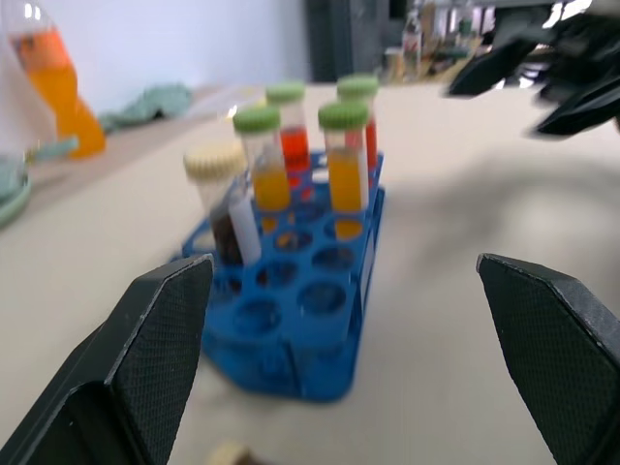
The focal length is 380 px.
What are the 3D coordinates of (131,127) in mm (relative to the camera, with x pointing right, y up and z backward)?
(-351, 204, -730)

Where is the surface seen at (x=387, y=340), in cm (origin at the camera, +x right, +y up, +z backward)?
(4.6, -6.7, -23.3)

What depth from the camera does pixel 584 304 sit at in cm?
6.8

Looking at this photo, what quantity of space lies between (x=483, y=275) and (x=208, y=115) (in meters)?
0.71

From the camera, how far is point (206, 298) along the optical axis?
0.314ft

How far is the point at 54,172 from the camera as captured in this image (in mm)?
575

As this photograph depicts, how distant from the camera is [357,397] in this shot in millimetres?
203

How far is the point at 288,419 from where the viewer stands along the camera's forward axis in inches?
7.82

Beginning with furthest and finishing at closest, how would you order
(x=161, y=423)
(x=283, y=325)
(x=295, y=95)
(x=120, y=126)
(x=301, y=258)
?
(x=120, y=126)
(x=295, y=95)
(x=301, y=258)
(x=283, y=325)
(x=161, y=423)

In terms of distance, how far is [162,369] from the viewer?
2.72 inches

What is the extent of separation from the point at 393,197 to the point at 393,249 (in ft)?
0.28

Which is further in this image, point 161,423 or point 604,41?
point 604,41

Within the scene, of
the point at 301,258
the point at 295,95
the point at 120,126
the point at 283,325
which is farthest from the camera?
the point at 120,126

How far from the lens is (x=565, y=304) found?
6.8cm

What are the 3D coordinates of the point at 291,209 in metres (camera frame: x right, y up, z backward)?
(-0.017, 0.018, -0.298)

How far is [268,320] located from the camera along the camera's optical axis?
0.21 meters

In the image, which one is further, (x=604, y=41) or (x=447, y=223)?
(x=447, y=223)

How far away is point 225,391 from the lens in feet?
0.71

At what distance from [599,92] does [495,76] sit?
76 millimetres

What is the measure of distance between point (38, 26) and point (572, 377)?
70.5 centimetres

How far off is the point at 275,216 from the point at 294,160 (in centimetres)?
7.5

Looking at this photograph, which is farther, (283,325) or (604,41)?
(604,41)

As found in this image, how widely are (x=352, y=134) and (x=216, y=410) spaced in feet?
0.61
